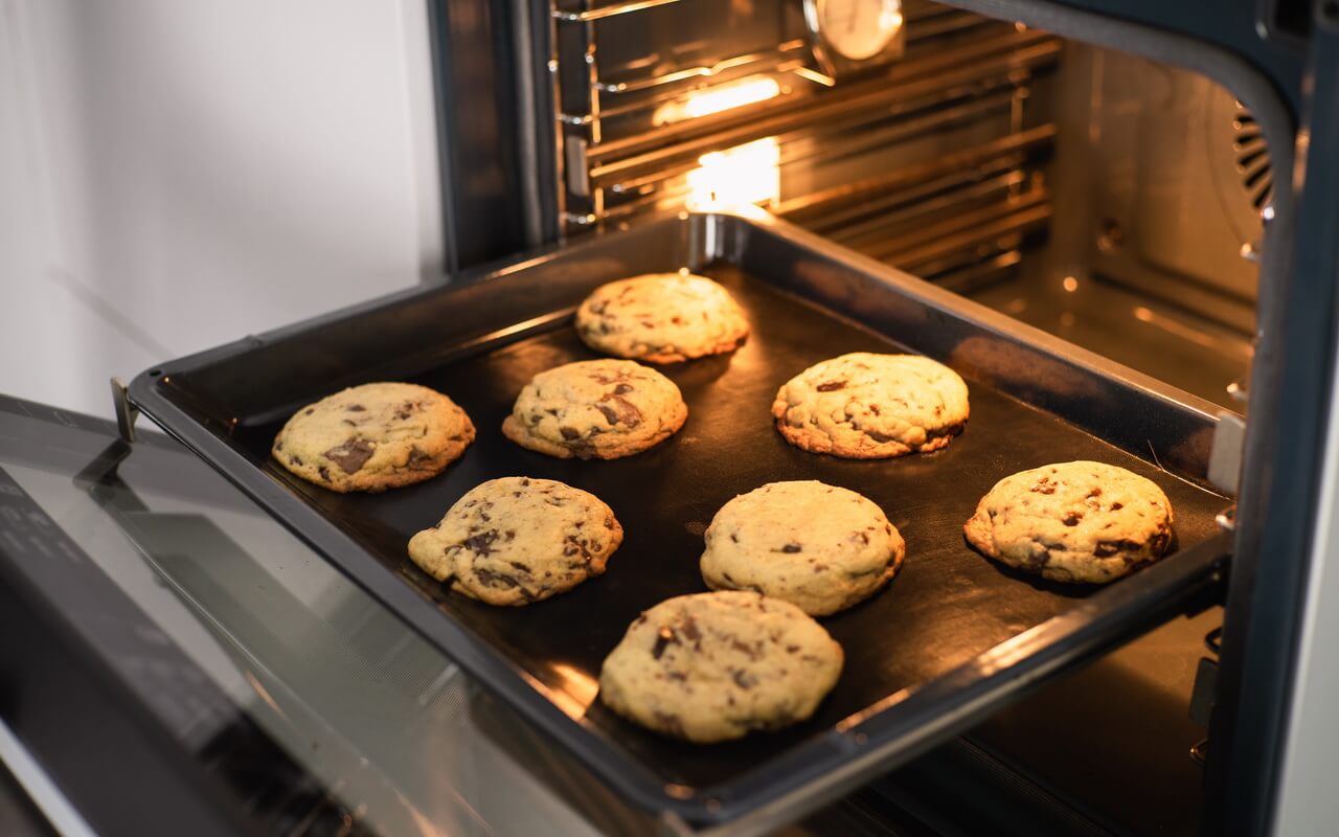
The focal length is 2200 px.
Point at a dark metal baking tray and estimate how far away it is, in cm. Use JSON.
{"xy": [708, 462], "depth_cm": 106.5}
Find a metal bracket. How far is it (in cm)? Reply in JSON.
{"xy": [1227, 452], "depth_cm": 87.7}
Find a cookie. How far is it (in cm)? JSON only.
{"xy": [721, 665], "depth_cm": 88.6}
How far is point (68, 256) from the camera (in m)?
1.419
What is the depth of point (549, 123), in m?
1.150
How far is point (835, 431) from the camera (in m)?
1.064
